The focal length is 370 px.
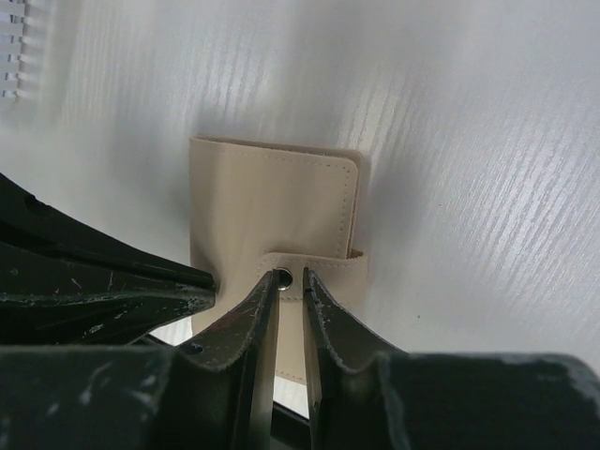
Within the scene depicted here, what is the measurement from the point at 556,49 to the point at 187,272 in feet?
0.52

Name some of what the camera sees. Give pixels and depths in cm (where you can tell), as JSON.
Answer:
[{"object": "snap", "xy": [283, 277]}, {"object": "card holder", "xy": [272, 202], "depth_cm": 15.0}]

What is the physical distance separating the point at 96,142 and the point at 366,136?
0.14m

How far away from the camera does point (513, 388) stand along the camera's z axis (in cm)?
3.2

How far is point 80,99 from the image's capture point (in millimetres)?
192

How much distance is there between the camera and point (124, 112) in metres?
0.18

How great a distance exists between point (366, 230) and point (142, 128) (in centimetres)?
12.1

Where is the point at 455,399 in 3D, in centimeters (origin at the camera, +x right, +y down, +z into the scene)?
(1.3, 1.5, 3.1)

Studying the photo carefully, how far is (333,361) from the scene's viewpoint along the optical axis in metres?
0.06

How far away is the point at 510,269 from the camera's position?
0.14 metres

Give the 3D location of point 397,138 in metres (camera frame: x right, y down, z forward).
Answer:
(0.038, -0.035, 0.142)

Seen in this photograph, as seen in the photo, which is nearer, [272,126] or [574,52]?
[574,52]

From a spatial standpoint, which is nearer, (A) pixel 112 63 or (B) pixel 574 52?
(B) pixel 574 52

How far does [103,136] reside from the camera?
0.19 metres

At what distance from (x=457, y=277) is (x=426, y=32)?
9.3cm

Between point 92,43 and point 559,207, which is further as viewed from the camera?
point 92,43

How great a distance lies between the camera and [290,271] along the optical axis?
0.15 metres

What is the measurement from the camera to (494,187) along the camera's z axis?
13.5 centimetres
